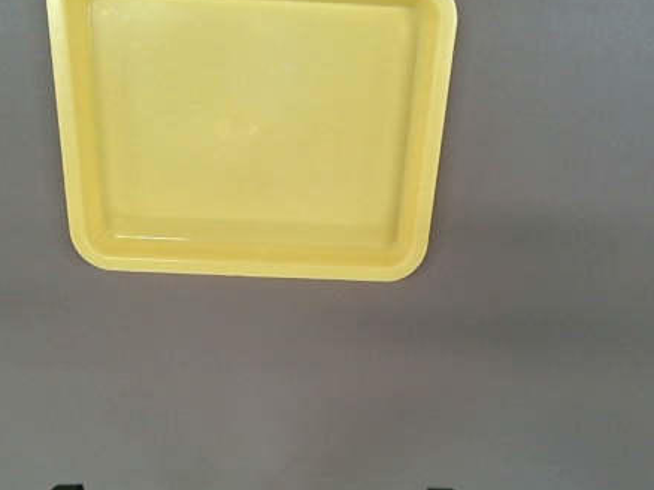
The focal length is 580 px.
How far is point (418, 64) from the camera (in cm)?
50.6
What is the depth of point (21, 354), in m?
0.614
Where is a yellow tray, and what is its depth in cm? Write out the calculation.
Position in the image: (253, 109)
Endpoints: (58, 109), (440, 128)
Size in pixels = sqrt((440 - 58)^2 + (128 - 109)^2) = 382 px
Real size: about 33.3 cm
Depth = focal length * real size / size in pixels = 580 * 33.3 / 382 = 50.6 cm
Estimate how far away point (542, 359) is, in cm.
62.1
